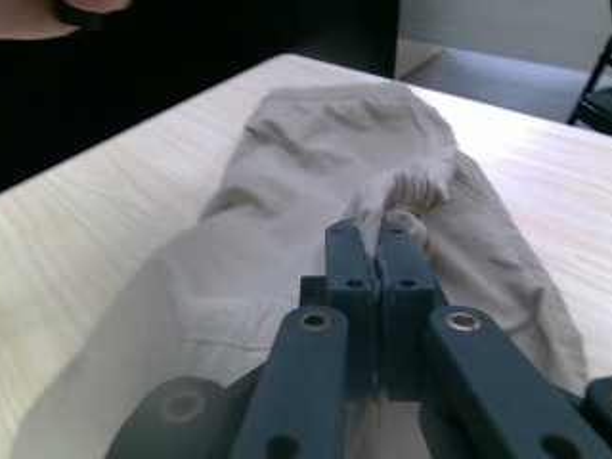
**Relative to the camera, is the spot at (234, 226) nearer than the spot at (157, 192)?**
Yes

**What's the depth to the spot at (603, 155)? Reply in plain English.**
As far as I can tell, the spot at (603, 155) is 15 in from the camera.

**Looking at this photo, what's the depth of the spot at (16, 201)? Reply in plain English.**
From the lens, the spot at (16, 201) is about 18 in away.

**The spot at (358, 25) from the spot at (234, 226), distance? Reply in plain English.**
The distance of the spot at (358, 25) from the spot at (234, 226) is about 39 in.

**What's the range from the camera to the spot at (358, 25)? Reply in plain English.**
In this image, the depth of the spot at (358, 25) is roughly 45 in.

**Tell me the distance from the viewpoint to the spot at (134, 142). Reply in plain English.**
The spot at (134, 142) is at a depth of 21 in.

